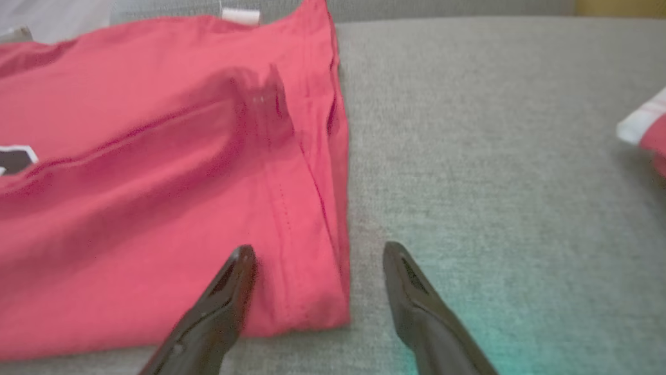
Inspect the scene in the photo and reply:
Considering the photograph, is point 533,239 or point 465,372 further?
point 533,239

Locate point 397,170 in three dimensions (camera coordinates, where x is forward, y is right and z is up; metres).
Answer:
(0.129, 0.025, 0.006)

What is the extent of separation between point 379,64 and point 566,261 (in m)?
0.132

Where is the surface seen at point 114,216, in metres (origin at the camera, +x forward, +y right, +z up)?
(0.113, -0.082, -0.011)

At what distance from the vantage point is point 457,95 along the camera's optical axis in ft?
0.528

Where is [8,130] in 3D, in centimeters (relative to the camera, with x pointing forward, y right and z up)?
(16.3, -17.8, 3.2)

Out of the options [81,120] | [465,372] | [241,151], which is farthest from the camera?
[81,120]

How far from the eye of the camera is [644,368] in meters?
0.083

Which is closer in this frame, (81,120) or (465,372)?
(465,372)

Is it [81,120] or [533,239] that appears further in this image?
[81,120]

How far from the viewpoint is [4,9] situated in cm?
128.3

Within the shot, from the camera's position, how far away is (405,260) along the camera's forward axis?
95mm

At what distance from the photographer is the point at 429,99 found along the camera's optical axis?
0.521 feet

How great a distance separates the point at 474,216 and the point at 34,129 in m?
0.218

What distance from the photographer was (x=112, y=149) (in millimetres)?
119

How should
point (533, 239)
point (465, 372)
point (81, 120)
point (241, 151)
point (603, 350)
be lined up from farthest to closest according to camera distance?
point (81, 120) > point (241, 151) > point (533, 239) > point (603, 350) > point (465, 372)

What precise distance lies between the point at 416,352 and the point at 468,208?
0.197 ft

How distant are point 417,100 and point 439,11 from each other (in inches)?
9.72

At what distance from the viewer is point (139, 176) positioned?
0.122m

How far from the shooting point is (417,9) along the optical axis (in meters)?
0.352

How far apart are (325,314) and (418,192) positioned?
5.9cm

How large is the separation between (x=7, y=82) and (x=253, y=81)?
0.206 meters

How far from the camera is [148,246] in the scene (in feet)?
0.356
